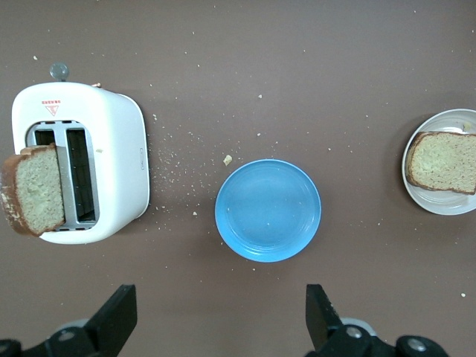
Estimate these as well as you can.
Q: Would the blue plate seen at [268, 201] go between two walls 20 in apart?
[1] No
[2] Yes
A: [2] Yes
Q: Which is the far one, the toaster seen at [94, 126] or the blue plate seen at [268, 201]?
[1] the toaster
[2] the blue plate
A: [2] the blue plate
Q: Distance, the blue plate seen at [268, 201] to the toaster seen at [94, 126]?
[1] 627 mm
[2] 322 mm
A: [2] 322 mm
